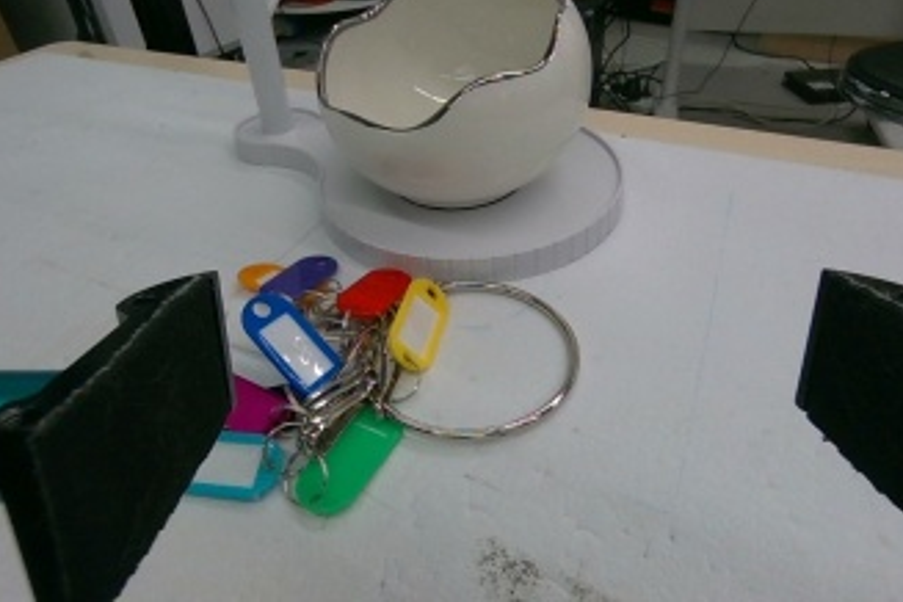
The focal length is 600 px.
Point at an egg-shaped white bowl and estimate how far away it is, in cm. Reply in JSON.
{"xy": [443, 133], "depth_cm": 24.9}
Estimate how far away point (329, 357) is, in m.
0.23
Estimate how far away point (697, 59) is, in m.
2.21
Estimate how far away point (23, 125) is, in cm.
46.2
